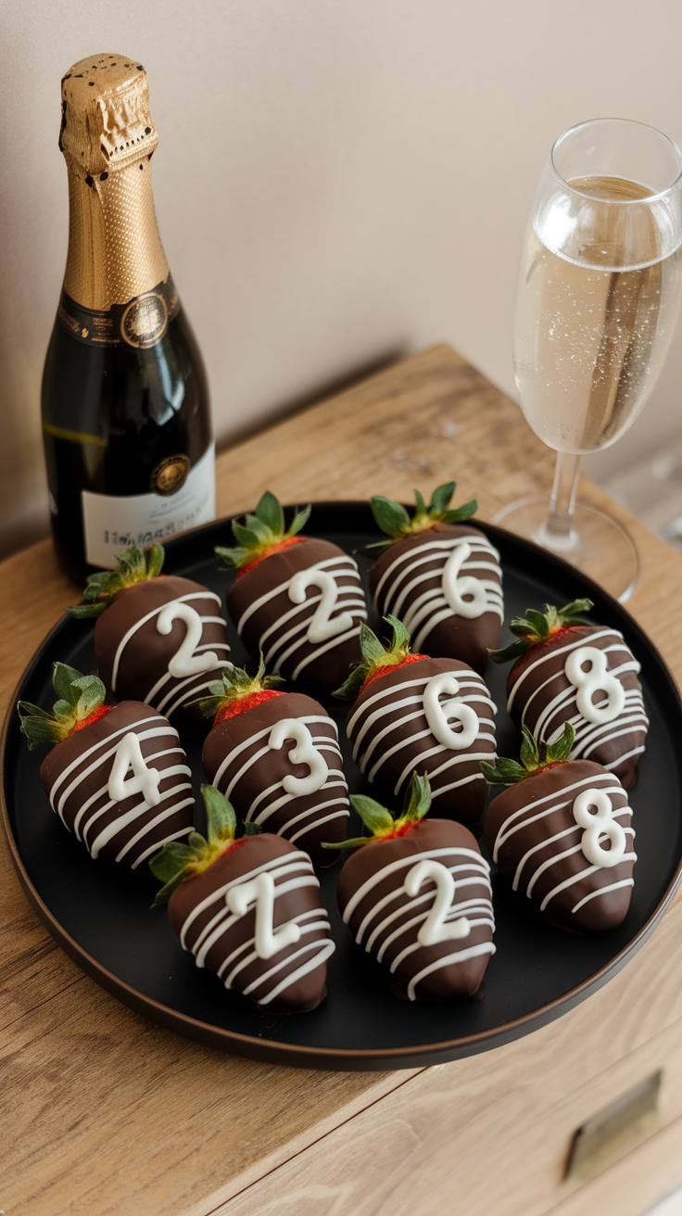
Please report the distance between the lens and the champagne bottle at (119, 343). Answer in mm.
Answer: 622 millimeters.
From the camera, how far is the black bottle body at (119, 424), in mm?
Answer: 637 millimeters.
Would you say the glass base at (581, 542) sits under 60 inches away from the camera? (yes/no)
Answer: Yes.
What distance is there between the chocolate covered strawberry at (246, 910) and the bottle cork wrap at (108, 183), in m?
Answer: 0.25 meters.
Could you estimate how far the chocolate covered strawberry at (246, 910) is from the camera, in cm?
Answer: 51 centimeters.
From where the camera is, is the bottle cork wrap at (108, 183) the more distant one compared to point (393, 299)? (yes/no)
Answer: No.
